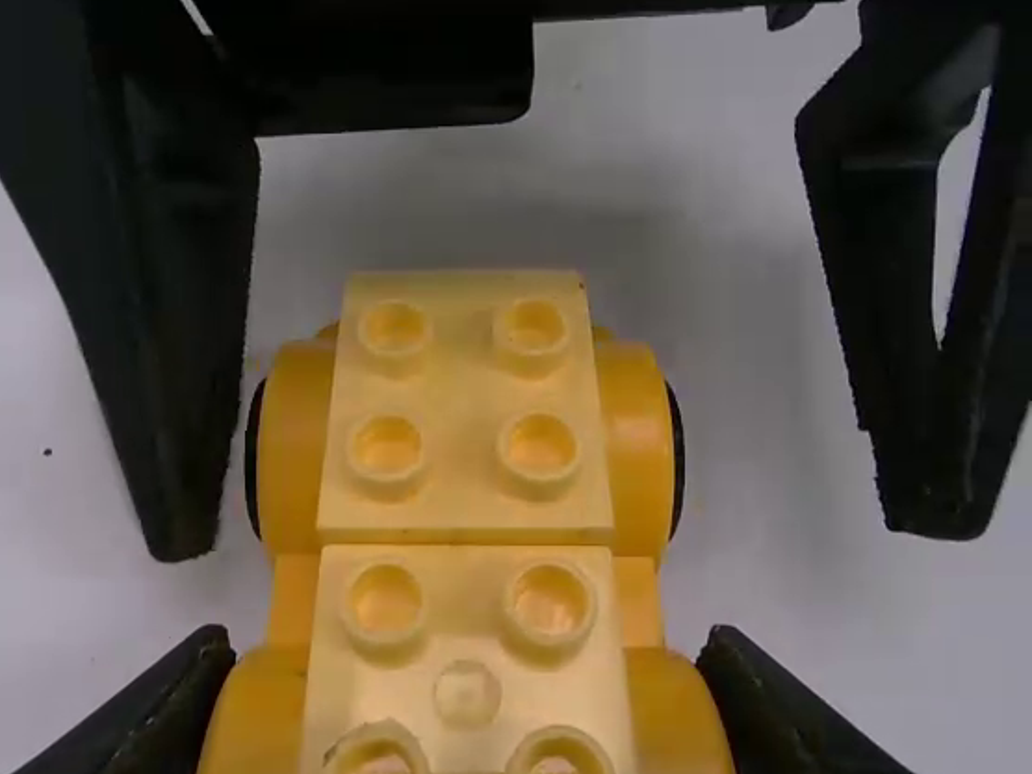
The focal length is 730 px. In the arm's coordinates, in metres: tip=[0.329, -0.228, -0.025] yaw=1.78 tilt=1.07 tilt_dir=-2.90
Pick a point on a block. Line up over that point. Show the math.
Block: at (468, 721)
Spot straight below the gripper: (457, 671)
Gap right in the image ≈ 0.003 m
Gap up in the image ≈ -0.012 m
Image right, in the arm's axes = (cos(yaw), sin(yaw)) = (cos(1.78), sin(1.78)) = (-0.208, 0.978)
Image up, in the arm's axes = (-sin(yaw), cos(yaw)) = (-0.978, -0.208)
Move = gap right · image right + gap up · image up = 0.003 · (-0.208, 0.978) + (-0.012) · (-0.978, -0.208) = (0.011, 0.005) m
New position = tip + move = (0.329, -0.228) + (0.011, 0.005) = (0.340, -0.223) m
Length of the move = √(0.011² + 0.005²) = 0.012 m
Lined up already (within 0.02 m)? 0.012 < 0.02, so yes
